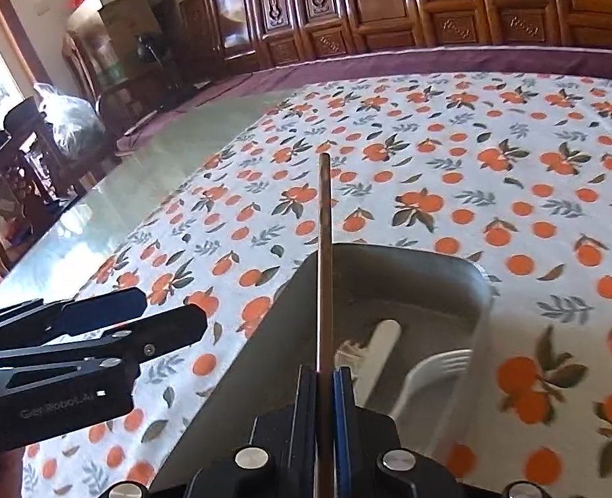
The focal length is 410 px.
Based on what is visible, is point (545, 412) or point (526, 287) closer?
point (545, 412)

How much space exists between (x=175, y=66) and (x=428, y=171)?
175.3cm

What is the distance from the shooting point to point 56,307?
0.192m

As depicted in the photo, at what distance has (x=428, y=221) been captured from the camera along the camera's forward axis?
33.7 cm

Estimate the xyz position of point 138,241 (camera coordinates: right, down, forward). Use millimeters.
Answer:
(-224, -13, 509)

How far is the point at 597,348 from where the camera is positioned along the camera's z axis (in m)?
0.194

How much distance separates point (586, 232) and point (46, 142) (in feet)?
4.911

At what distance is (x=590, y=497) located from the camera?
0.444ft

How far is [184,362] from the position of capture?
0.310 m

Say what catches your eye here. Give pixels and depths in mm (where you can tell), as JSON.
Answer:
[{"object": "metal tray", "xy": [235, 396], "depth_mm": 220}, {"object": "brown chopstick", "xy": [325, 258]}]

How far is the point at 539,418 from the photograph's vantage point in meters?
0.180

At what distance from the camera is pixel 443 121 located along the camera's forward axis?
0.469m

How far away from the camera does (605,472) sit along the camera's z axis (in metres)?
0.141

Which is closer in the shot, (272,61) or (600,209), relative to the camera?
(600,209)

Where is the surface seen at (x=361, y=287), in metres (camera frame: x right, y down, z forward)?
(0.039, 0.027, 0.282)

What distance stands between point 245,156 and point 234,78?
1.274m

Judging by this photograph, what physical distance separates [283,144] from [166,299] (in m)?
0.293

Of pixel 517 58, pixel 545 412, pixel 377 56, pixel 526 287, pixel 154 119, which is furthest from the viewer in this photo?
pixel 154 119
